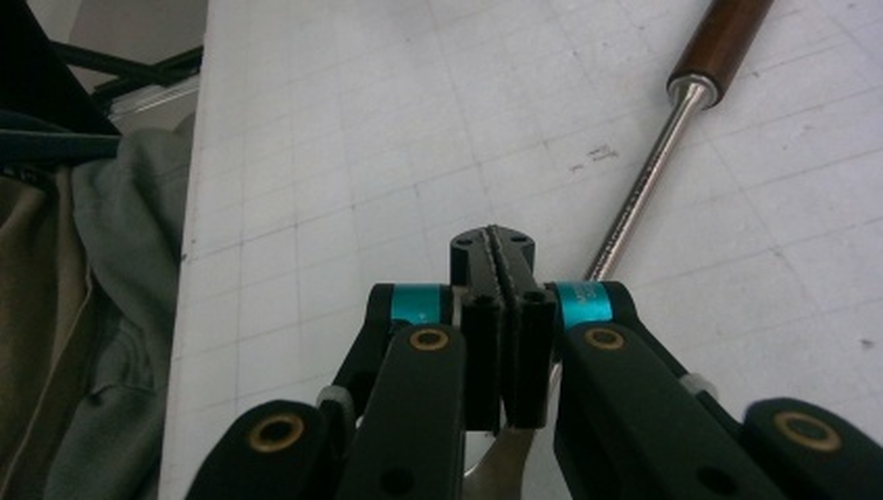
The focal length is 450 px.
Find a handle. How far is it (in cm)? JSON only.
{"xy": [713, 57], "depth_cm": 13.6}
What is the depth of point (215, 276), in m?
0.170
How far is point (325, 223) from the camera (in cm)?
16.6
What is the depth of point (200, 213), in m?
0.187
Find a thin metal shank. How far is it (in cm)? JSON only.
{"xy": [690, 92], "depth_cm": 13.8}
